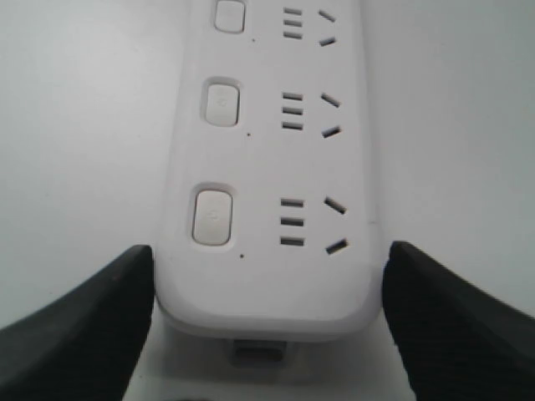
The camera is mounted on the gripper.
Judging by the image, how wide do you think one of the switches is?

1.0 centimeters

wondering how long one of the switches is

1.6 centimeters

The power strip — depth?

12.6 centimeters

